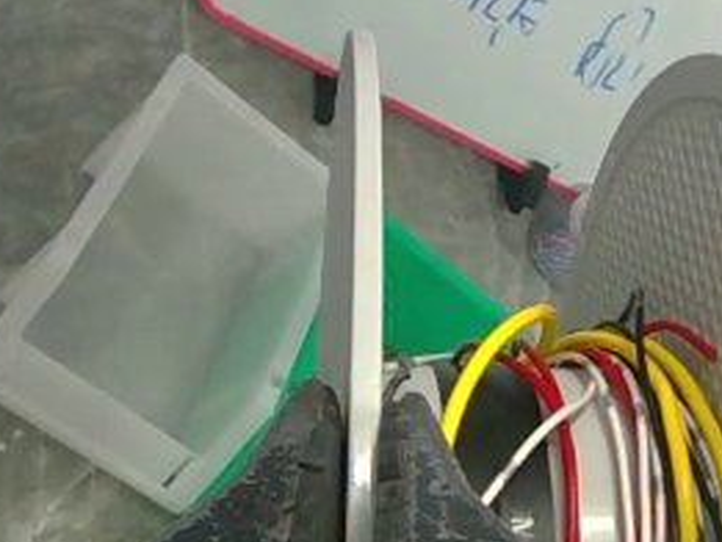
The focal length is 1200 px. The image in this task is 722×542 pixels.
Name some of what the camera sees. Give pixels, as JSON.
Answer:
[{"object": "clear plastic tray", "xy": [167, 286]}]

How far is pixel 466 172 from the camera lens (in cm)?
80.3

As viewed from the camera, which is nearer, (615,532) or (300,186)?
(615,532)

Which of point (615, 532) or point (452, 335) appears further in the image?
point (452, 335)

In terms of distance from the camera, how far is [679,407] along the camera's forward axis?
18.5 cm

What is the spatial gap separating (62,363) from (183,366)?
2.59 inches

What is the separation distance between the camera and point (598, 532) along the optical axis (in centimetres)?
18.3

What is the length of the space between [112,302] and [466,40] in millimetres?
278

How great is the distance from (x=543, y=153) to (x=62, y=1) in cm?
32.4

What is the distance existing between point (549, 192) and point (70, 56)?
1.103 feet

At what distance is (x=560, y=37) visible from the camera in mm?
750

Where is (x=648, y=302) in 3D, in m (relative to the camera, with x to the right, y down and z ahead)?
(0.051, 0.006, 0.207)

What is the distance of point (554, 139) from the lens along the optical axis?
2.597 ft

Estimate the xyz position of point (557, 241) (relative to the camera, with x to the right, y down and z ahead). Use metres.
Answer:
(0.133, -0.020, 0.798)

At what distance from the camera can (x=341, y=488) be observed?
0.112 metres

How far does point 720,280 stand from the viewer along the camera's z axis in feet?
0.604

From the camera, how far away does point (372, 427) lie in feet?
0.410
